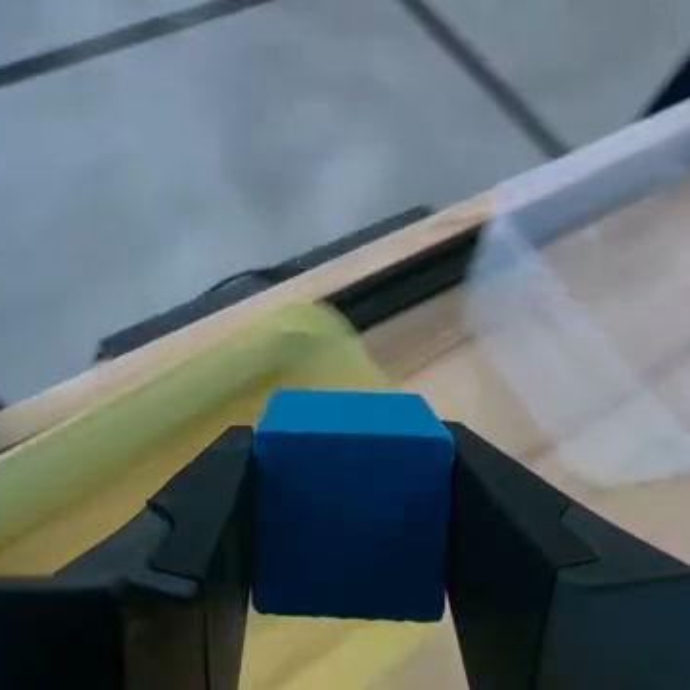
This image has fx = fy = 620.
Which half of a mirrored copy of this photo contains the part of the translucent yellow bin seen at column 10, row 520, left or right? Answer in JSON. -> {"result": "right"}
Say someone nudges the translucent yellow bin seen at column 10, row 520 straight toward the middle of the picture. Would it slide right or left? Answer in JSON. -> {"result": "right"}
